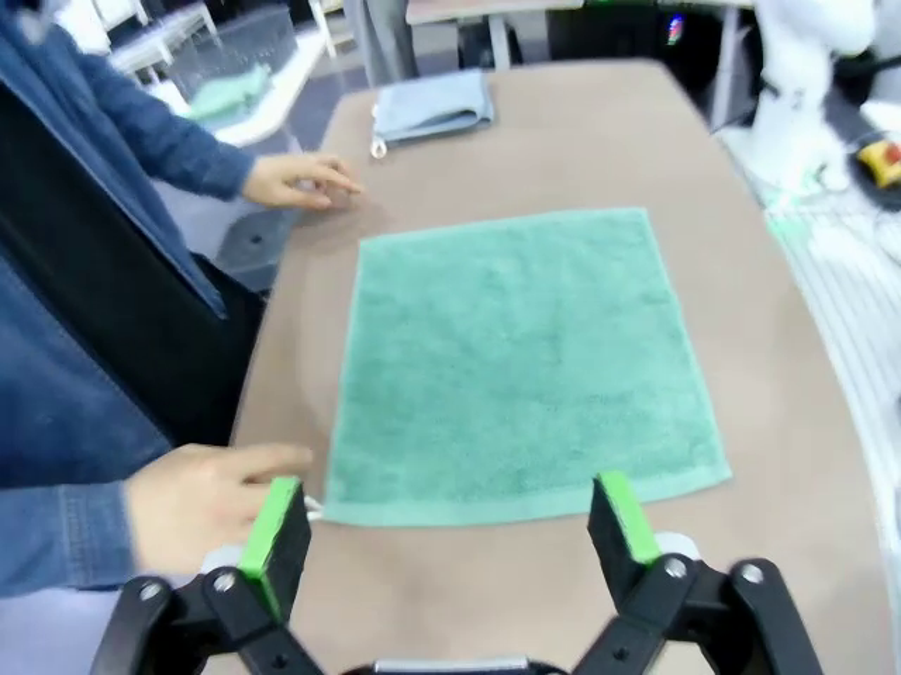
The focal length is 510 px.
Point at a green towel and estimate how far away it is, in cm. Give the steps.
Pixel: (521, 364)
Edges: (341, 394), (688, 346)
Apparent size = √((688 − 341)² + (394 − 346)²) = 350 px
Real size ≈ 33.4 cm
Distance = focal length × real size ÷ apparent size = 510 × 33.4 ÷ 350 = 48.7 cm
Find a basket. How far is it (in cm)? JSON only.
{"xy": [255, 38], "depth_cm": 98.4}
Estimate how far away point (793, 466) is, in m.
0.358
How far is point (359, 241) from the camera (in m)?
0.610
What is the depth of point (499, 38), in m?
1.357
